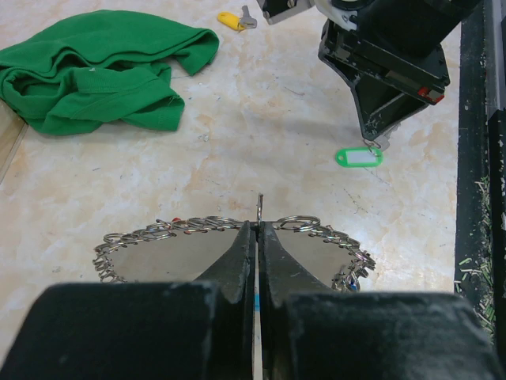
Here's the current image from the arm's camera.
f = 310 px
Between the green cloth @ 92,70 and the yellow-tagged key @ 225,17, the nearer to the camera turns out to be the green cloth.
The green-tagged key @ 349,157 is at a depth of 325 mm.
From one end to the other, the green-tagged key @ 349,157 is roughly 50 mm.
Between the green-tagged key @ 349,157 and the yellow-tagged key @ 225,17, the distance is 278 mm.
